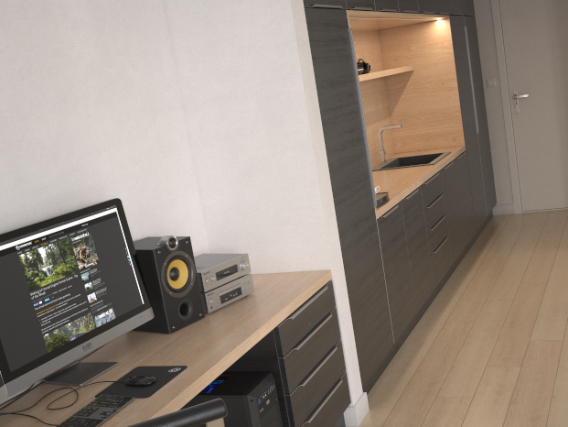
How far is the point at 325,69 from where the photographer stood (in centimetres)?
375

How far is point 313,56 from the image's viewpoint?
3.62m

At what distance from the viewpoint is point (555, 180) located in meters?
7.57

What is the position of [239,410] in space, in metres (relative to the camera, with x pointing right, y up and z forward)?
(-0.16, -0.71, 2.93)

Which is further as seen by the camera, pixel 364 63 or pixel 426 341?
pixel 364 63

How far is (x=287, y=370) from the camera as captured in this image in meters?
3.10

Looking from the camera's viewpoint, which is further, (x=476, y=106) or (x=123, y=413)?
(x=476, y=106)

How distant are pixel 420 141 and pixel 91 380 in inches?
181

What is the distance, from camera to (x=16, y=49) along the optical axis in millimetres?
2763

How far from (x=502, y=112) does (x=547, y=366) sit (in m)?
4.06

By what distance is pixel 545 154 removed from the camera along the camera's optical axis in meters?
7.56

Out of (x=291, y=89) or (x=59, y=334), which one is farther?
(x=291, y=89)

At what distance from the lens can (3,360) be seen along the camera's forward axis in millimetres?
2402

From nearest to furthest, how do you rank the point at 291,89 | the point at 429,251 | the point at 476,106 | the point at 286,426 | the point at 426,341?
1. the point at 286,426
2. the point at 291,89
3. the point at 426,341
4. the point at 429,251
5. the point at 476,106

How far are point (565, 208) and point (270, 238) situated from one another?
15.6ft

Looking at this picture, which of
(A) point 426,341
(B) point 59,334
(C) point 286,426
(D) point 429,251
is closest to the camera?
(B) point 59,334

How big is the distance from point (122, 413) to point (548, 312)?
3.22 metres

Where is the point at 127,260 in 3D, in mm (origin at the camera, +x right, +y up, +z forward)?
(-563, -170, 2936)

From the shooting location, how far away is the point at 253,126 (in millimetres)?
3612

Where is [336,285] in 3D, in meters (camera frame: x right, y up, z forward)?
(0.24, -0.32, 3.64)

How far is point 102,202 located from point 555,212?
5.64 m

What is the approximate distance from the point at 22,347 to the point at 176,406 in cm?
51

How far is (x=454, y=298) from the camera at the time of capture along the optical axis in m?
5.41
